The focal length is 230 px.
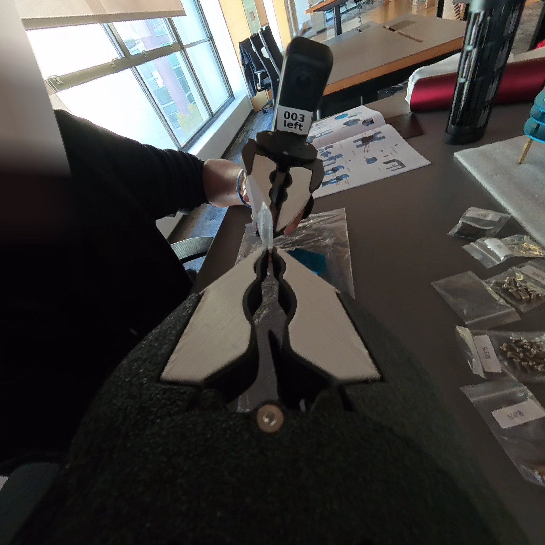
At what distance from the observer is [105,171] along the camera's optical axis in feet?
1.137

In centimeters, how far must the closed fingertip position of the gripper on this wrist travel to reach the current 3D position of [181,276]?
36.7

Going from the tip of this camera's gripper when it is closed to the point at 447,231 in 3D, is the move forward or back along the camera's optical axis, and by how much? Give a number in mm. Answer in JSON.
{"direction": "forward", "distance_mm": 128}

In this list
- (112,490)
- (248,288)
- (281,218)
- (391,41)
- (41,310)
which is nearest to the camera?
(112,490)

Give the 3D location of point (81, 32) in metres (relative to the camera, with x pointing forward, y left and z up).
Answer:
(1.765, 1.475, 1.850)

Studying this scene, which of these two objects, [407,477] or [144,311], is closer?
[407,477]

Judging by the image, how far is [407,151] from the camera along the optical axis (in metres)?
0.427

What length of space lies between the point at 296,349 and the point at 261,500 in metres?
0.037

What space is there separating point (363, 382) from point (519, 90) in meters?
0.618

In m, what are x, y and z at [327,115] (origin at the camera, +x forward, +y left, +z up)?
(1.291, -0.312, 0.885)

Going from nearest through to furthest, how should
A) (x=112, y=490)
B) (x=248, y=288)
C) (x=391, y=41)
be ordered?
(x=112, y=490) → (x=248, y=288) → (x=391, y=41)

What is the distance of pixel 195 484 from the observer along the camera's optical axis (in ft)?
0.138

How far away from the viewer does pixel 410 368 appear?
66 millimetres

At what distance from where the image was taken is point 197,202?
19.98 inches

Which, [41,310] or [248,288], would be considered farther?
[41,310]

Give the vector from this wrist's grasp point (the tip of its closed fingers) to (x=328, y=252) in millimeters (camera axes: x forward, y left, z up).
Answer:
(168, -79, 13)

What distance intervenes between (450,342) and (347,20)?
635.4 centimetres

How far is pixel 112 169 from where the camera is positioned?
0.361 m

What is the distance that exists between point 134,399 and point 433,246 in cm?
31.8

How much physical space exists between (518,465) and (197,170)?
56.5 cm

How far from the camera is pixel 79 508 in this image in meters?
0.040

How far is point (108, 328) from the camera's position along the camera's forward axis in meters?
0.326

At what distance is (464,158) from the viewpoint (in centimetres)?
35.4

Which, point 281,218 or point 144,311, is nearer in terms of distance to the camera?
point 281,218

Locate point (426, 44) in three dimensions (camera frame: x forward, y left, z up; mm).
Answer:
(872, -587, 868)

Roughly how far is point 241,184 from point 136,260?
21.6 cm

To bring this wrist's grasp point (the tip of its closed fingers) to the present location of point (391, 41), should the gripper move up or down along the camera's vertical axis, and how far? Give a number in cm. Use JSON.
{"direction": "up", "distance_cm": 110.4}
